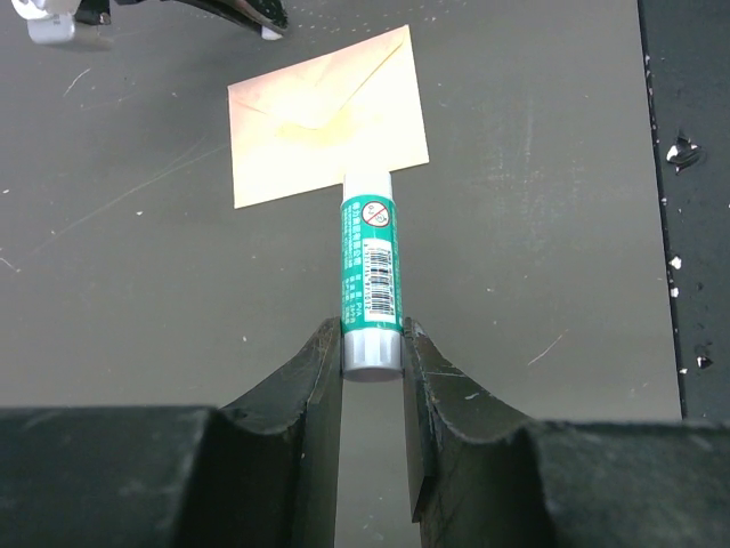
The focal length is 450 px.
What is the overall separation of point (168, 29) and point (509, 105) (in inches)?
13.11

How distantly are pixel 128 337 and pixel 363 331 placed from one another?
0.32m

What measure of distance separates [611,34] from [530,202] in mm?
123

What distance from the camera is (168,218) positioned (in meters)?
0.38

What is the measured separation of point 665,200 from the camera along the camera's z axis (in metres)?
0.26

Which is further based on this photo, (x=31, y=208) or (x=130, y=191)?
(x=31, y=208)

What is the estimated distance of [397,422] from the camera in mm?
295

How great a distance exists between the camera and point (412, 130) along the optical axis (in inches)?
12.72

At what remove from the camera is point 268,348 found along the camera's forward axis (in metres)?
0.33

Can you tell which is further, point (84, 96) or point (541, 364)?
point (84, 96)

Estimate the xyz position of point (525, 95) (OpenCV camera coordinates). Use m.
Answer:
(0.105, -0.122, 0.302)

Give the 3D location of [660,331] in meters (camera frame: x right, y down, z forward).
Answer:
(0.168, 0.033, 0.255)

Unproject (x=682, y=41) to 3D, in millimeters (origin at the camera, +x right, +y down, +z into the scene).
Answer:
(194, -144, 274)

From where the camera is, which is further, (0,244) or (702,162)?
(0,244)

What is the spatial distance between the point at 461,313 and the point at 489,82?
0.16 metres

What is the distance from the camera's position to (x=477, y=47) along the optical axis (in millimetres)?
318

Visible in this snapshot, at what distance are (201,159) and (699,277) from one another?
1.222 feet

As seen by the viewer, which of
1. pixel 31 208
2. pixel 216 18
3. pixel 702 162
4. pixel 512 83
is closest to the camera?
pixel 702 162

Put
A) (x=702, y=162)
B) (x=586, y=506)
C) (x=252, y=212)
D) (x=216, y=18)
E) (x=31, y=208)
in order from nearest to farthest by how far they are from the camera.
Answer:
(x=586, y=506)
(x=702, y=162)
(x=252, y=212)
(x=216, y=18)
(x=31, y=208)

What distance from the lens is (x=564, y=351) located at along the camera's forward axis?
0.27 m

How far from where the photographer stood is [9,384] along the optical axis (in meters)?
0.41

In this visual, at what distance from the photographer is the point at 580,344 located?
26.8 cm

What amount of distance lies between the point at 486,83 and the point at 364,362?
0.25 meters
